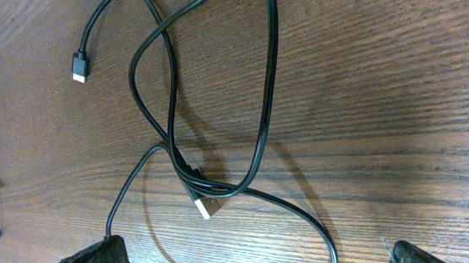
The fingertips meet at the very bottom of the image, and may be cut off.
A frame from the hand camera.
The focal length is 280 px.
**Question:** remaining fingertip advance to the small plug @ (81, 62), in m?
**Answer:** 0.137 m

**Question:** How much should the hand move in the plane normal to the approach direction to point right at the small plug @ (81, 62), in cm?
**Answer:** 13.3 cm to the left; 4.8 cm up

